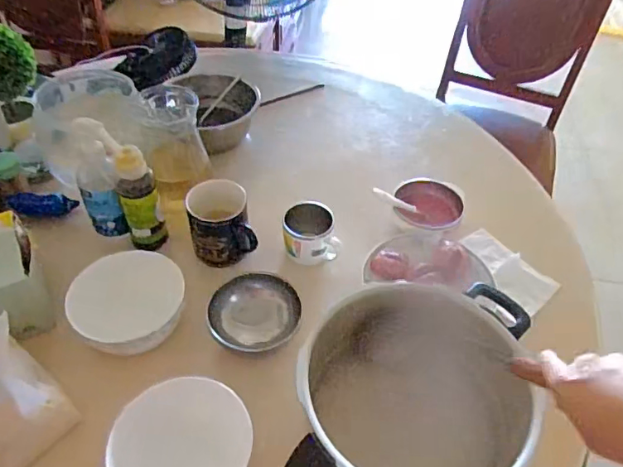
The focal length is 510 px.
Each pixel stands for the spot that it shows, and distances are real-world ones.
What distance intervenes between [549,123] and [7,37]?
1.44m

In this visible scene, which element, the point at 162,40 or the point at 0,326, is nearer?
the point at 0,326

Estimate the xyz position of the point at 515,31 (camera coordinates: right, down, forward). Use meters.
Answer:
(0.596, -0.589, 1.487)

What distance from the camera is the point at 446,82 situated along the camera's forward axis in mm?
1652

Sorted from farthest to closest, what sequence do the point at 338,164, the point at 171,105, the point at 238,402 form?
the point at 338,164, the point at 171,105, the point at 238,402

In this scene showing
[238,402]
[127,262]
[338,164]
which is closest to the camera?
[238,402]

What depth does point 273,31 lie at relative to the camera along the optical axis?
7.261 ft

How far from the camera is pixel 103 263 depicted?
0.69m

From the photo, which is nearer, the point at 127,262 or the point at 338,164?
the point at 127,262

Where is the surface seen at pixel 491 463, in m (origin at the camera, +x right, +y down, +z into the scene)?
(0.196, 0.250, 0.554)

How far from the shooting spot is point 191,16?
2.06 meters

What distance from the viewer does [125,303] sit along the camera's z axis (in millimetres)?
650

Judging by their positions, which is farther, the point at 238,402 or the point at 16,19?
the point at 16,19

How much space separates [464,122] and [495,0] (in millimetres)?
610

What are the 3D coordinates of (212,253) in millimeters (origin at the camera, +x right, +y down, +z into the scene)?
(-150, 31, 770)

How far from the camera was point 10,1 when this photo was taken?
147.3cm

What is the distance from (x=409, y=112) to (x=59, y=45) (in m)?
1.12

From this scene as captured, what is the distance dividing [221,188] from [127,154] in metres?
0.14

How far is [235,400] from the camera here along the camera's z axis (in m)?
0.55

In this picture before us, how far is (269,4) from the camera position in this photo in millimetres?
1495

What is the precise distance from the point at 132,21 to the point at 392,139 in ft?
4.83

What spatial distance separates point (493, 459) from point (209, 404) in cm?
31.4

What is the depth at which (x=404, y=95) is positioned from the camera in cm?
113.3
